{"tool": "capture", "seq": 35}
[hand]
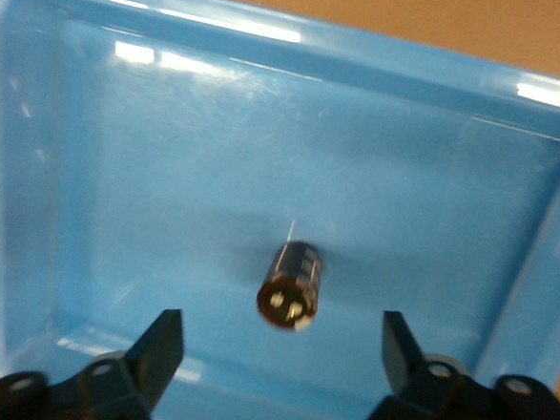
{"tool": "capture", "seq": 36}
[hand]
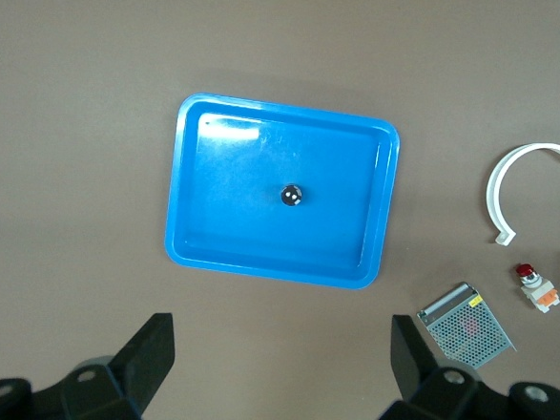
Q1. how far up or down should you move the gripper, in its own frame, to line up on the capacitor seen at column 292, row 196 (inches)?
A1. 1.1 up

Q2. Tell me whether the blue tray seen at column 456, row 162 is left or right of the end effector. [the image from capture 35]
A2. right

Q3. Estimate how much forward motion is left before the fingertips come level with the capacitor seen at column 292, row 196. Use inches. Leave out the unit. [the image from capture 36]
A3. 15.0

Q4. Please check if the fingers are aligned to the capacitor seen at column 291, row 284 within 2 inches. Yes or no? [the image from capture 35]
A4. Yes

